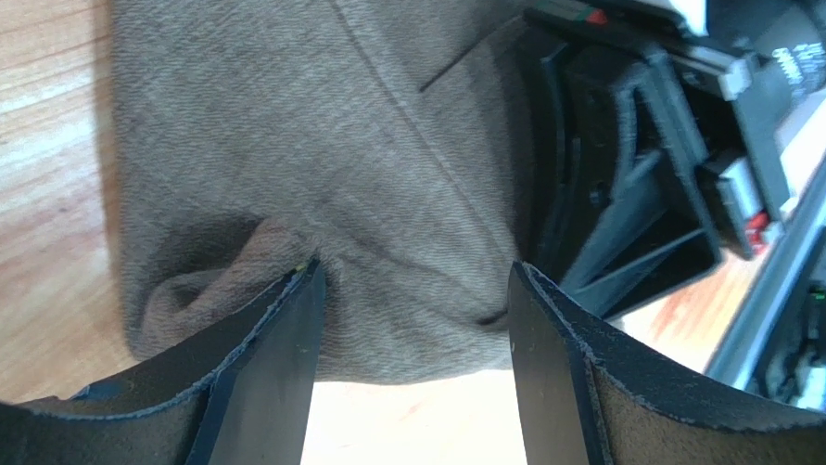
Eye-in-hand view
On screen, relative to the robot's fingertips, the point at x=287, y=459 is lower.
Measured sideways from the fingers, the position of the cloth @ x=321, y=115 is 28 millimetres left.
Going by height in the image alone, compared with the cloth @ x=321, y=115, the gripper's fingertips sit lower.
